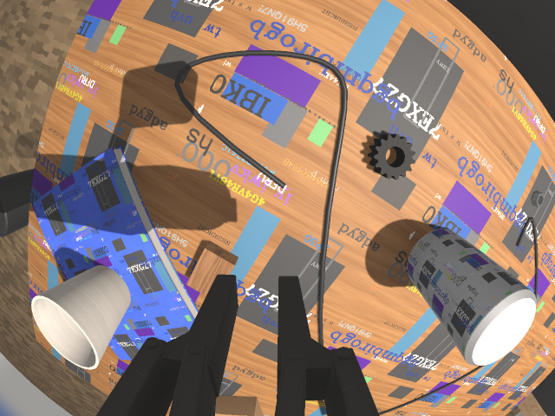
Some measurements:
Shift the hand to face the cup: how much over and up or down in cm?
Left by 15.2 cm / down by 5.9 cm
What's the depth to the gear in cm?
19.8 cm
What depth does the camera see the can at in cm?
13.3 cm
